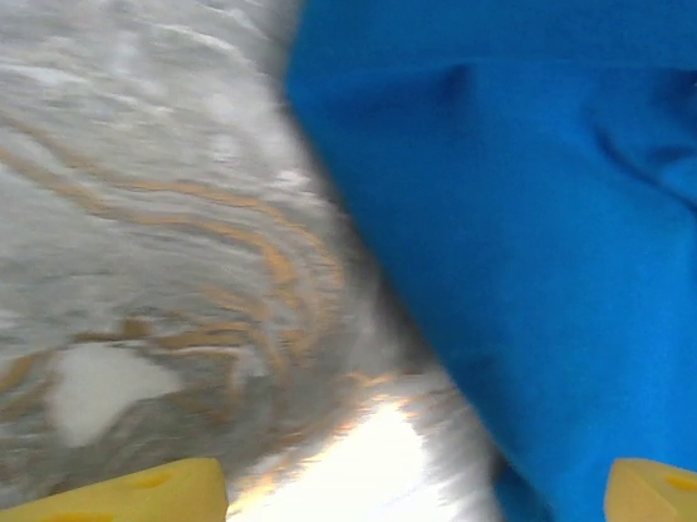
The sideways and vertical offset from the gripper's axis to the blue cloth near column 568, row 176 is 4 centimetres to the right and 5 centimetres up.
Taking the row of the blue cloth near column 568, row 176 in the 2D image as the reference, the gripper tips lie below it.
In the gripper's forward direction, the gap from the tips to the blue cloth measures 6 centimetres.
